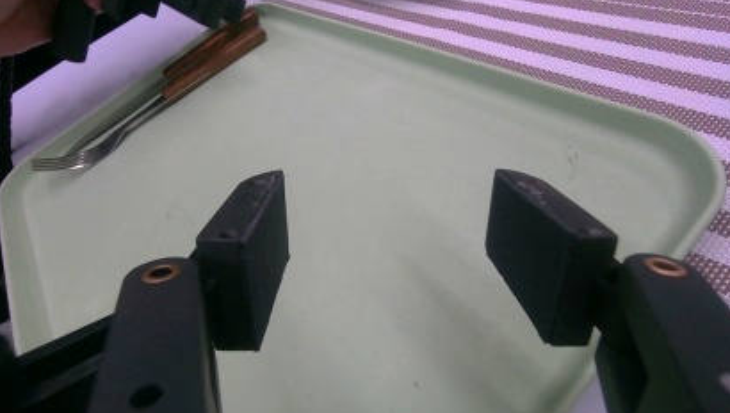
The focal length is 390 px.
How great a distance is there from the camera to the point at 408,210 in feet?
0.583

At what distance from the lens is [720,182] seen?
134mm

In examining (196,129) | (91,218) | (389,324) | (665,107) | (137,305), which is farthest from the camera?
(196,129)

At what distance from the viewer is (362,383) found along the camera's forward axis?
138mm

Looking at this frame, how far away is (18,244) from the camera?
0.246 m

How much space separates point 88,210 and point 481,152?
0.252 meters

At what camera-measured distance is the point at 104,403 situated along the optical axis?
47 mm

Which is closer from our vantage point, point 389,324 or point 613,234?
point 613,234

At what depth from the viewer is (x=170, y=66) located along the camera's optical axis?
326 mm

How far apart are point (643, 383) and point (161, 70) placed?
0.379m

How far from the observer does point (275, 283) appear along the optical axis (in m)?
0.093

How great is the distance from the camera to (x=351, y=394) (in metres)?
0.137

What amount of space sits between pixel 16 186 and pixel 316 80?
9.62 inches

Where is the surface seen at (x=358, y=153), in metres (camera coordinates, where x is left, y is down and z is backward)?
(0.003, -0.028, -0.210)

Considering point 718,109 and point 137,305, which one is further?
point 718,109

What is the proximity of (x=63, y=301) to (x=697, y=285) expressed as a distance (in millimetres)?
268

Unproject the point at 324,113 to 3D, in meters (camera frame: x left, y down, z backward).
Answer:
(0.025, -0.058, -0.241)

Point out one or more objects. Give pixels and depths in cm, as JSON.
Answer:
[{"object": "fork", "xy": [93, 150], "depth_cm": 29.7}]
